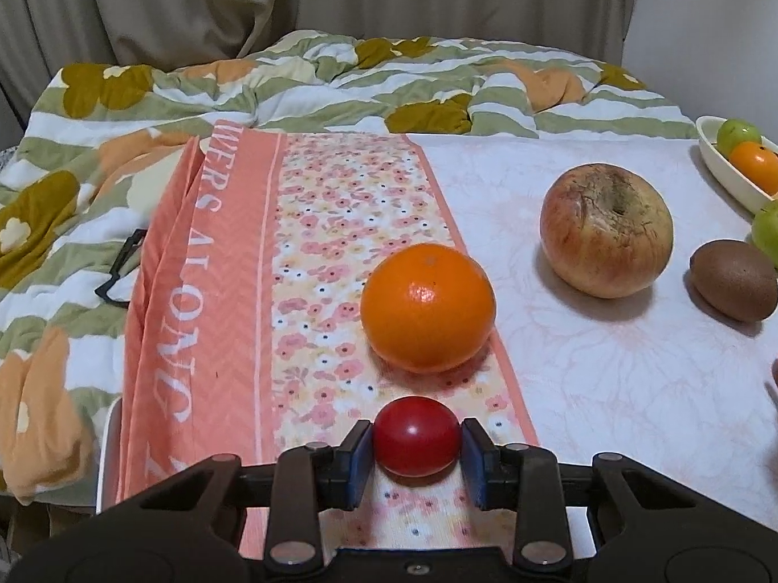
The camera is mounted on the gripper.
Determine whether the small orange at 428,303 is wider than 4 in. No.
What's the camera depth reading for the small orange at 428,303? Approximately 6.5 in.
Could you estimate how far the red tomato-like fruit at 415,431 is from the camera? Roughly 5.6 in.
